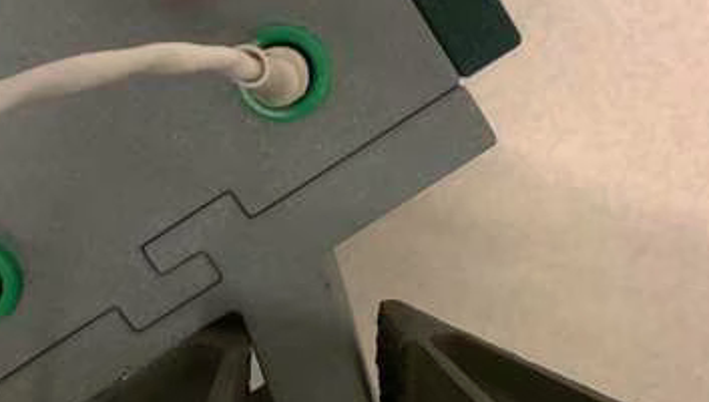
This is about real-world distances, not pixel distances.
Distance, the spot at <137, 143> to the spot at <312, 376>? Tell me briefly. Approximately 0.045 m.
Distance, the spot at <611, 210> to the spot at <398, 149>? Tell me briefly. Approximately 0.078 m.
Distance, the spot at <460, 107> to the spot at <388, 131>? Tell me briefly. Approximately 0.011 m.
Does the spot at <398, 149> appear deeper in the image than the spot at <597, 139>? no
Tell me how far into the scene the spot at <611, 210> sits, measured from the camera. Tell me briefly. That's 0.188 m.
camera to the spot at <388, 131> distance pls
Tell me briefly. The depth is 0.126 m.
